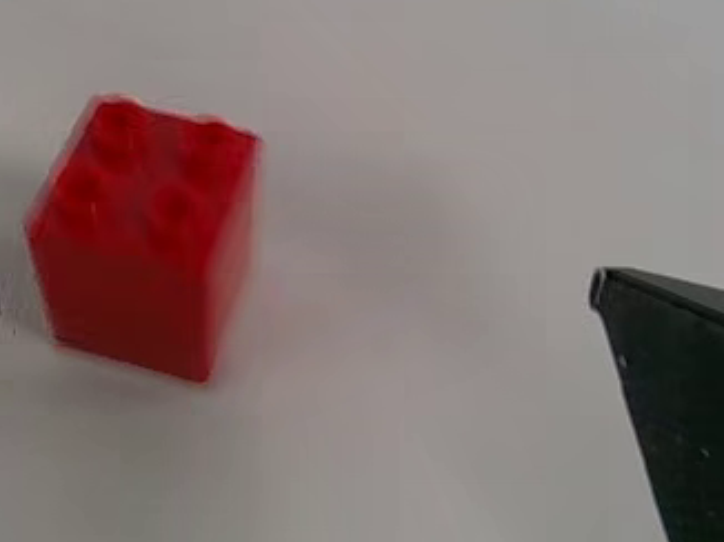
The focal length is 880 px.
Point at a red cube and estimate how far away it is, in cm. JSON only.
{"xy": [143, 238], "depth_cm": 14.6}
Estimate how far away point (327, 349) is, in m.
0.17
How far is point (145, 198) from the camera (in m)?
0.15
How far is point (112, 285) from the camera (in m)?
0.15
